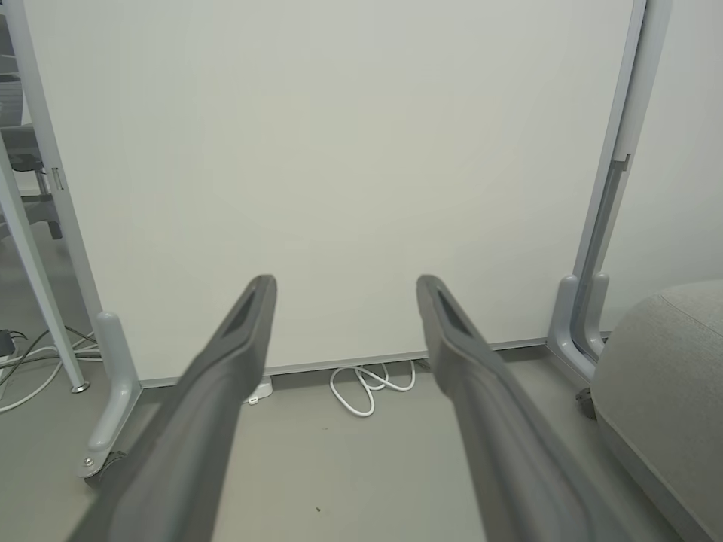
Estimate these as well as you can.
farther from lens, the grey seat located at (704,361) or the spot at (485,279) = spot at (485,279)
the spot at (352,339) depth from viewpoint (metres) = 0.81
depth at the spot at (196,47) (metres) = 0.54
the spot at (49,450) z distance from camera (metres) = 0.70
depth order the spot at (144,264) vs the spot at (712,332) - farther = spot at (144,264)
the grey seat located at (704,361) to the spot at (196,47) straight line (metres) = 0.83
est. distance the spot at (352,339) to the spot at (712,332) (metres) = 0.59
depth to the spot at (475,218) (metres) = 0.73
